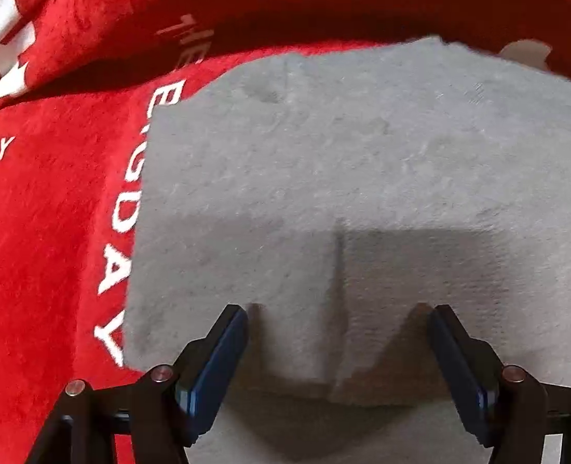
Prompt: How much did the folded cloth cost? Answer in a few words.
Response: Can't tell from the photo.

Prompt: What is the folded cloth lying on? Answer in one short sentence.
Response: It is lying on a red fabric with white lettering.

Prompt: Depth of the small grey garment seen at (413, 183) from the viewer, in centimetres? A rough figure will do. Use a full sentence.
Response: The small grey garment seen at (413, 183) is at a depth of 14 centimeters.

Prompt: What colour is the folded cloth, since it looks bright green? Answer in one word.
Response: Grey

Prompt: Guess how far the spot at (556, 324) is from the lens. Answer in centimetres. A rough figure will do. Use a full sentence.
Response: As far as I can tell, the spot at (556, 324) is 11 centimeters from the camera.

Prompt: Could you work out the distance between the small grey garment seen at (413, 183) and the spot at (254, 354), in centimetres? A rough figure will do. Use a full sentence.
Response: Going straight from the small grey garment seen at (413, 183) to the spot at (254, 354) covers 10 centimeters.

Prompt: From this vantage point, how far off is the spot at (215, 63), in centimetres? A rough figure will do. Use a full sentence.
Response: The camera depth at the spot at (215, 63) is 20 centimeters.

